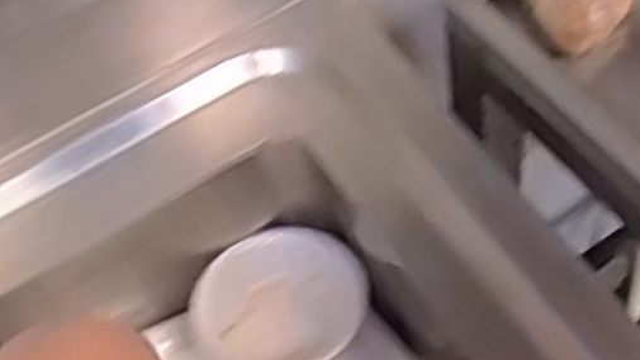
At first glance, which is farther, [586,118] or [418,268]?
[418,268]

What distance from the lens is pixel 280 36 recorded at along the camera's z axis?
67.5cm

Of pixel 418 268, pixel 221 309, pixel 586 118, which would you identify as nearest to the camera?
pixel 586 118

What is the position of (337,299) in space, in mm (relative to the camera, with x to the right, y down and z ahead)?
(13, 84, 693)

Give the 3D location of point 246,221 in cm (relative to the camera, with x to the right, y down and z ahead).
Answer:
(-5.1, 2.9, 70.8)

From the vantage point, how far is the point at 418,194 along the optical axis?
0.591m

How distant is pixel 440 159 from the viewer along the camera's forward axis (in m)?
0.594

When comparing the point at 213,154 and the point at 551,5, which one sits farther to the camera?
the point at 213,154

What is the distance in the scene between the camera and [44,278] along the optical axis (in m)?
0.693

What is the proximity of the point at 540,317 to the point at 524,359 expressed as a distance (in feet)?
0.087

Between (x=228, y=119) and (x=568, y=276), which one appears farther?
(x=228, y=119)

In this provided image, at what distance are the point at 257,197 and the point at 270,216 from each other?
0.054 ft

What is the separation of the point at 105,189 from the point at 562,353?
13.49 inches

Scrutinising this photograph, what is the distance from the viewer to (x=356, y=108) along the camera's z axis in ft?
2.061

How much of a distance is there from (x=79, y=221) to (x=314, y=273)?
165 mm

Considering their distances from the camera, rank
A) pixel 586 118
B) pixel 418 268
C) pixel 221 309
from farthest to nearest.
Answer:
1. pixel 221 309
2. pixel 418 268
3. pixel 586 118

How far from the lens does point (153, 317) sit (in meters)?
0.706

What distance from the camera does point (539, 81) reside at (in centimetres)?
54.3

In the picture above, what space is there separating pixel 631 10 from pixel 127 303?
391 mm

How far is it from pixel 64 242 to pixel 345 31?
0.241 m

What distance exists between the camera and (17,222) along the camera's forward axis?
0.689m

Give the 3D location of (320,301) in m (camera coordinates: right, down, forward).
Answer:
(0.000, 0.085, 0.696)

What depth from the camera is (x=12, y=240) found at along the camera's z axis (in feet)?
2.253
